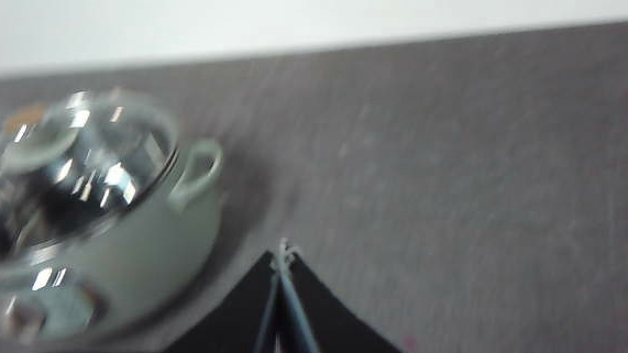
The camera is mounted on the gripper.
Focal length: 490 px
lateral correction for the pot located at x=89, y=233 (millimetres; count right as positive) ... -149
